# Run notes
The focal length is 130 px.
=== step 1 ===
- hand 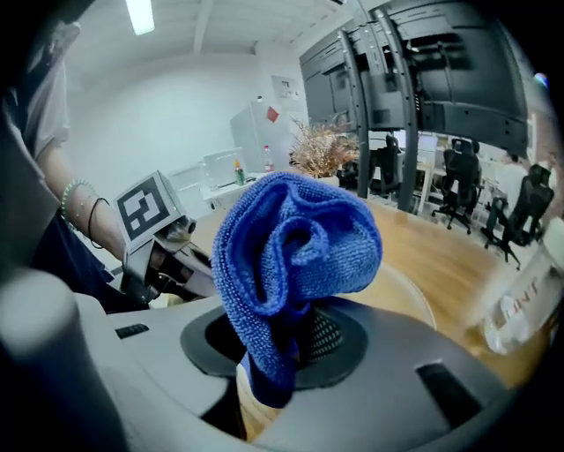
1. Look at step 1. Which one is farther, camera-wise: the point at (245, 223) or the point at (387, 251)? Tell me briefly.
the point at (387, 251)
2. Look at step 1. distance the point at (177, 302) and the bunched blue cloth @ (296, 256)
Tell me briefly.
approx 26 cm
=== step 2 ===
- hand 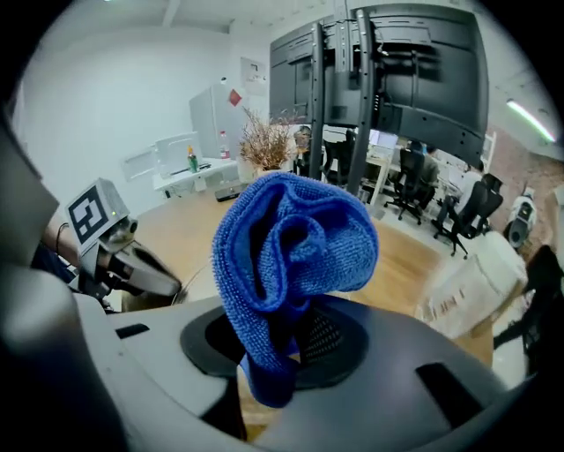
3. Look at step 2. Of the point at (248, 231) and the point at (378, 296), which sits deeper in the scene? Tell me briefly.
The point at (378, 296), I'd say.
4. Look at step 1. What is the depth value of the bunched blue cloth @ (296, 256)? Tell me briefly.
About 7 cm from the camera.
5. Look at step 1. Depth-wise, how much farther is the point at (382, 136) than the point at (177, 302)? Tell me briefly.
The point at (382, 136) is farther by 91 cm.
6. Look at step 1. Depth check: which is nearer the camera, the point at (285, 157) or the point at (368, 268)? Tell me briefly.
The nearer one is the point at (368, 268).
